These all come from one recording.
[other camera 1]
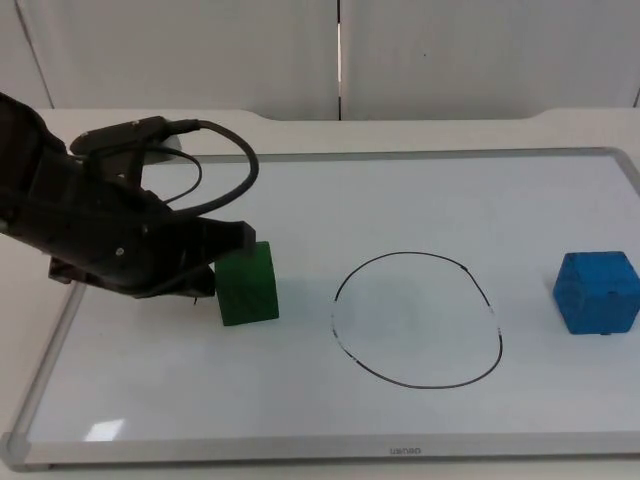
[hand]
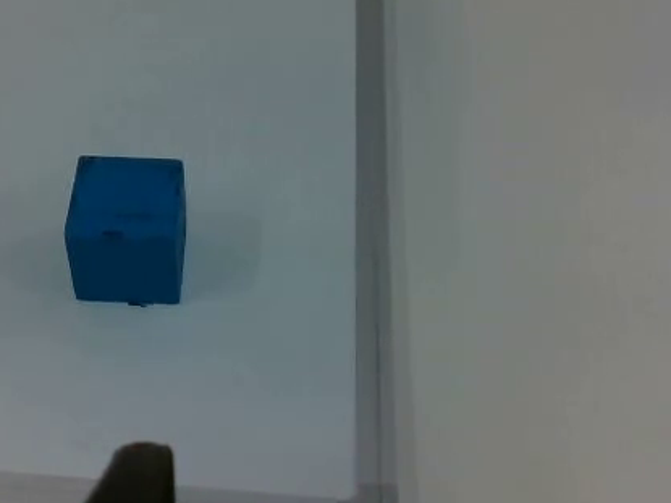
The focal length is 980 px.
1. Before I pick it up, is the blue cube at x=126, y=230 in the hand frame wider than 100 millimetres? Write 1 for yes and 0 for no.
0
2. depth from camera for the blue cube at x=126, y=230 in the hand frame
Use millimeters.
roughly 426 millimetres
